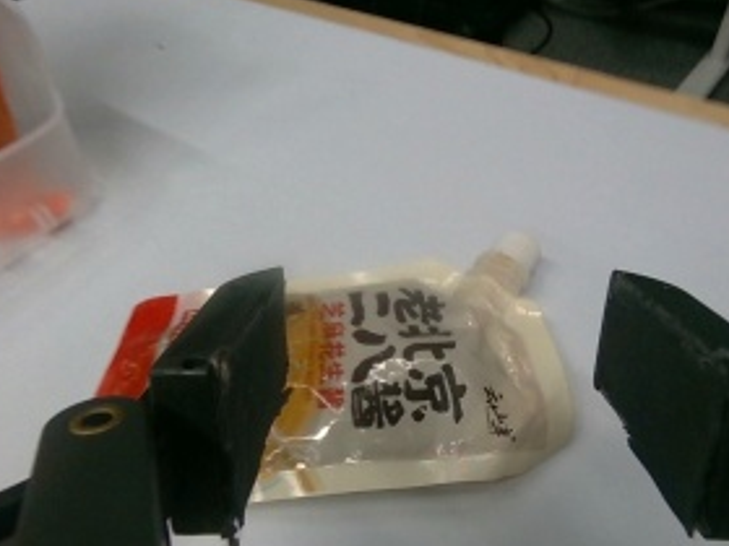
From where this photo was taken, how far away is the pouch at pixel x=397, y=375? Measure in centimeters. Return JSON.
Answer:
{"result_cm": 18.0}
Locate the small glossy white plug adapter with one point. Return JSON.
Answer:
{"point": null}
